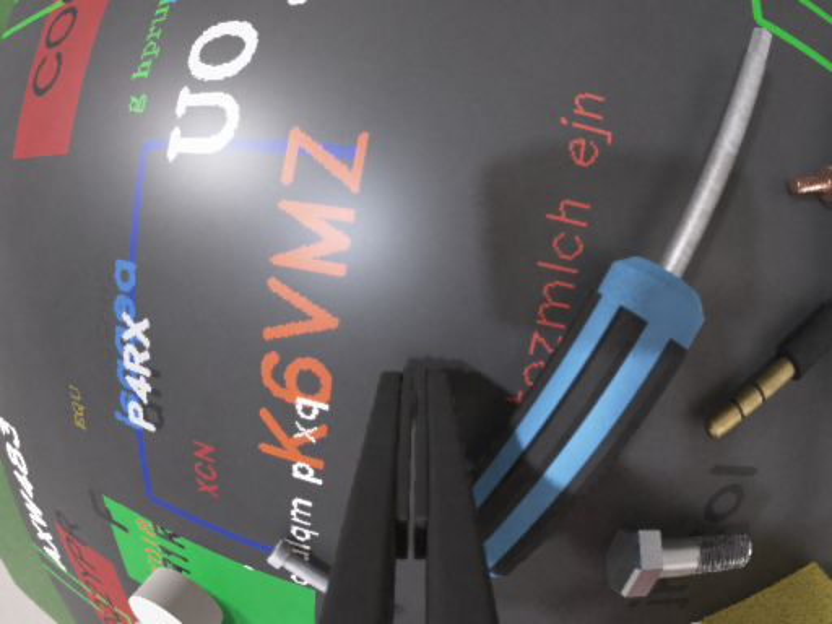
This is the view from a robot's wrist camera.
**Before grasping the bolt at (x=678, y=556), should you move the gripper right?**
Yes.

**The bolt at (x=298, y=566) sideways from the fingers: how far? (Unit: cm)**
3.5 cm to the left.

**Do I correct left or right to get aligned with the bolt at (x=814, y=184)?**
Right.

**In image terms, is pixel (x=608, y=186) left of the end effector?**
No.

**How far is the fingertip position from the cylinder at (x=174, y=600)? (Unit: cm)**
Approx. 13.3 cm.

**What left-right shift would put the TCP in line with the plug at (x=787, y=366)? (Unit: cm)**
9.4 cm to the right.

